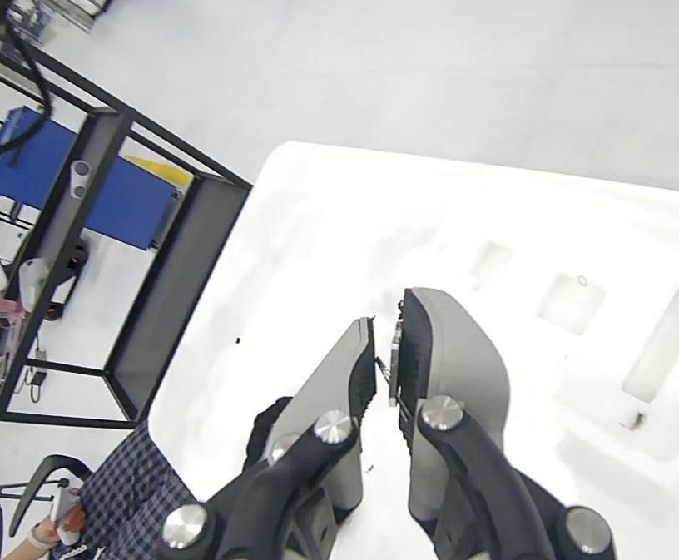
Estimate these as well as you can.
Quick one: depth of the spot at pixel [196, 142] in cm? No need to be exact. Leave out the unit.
260

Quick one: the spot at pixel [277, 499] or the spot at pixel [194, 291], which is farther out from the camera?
spot at pixel [194, 291]

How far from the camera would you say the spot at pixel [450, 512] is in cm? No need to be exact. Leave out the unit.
8

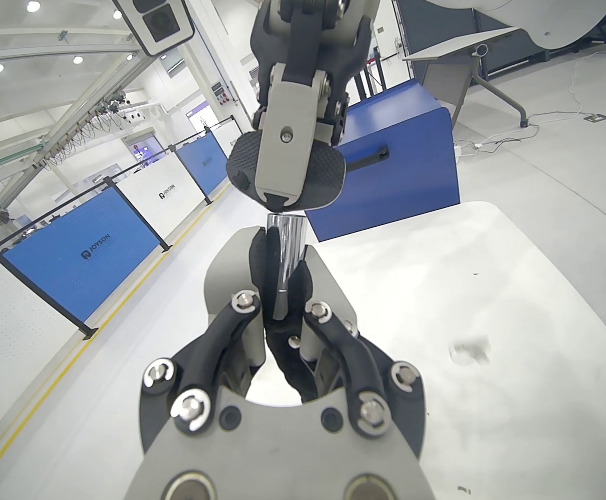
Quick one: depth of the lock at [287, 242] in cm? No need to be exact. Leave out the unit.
11

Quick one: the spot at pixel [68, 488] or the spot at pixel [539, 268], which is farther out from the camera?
spot at pixel [68, 488]

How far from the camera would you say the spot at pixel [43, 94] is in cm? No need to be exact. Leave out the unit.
346

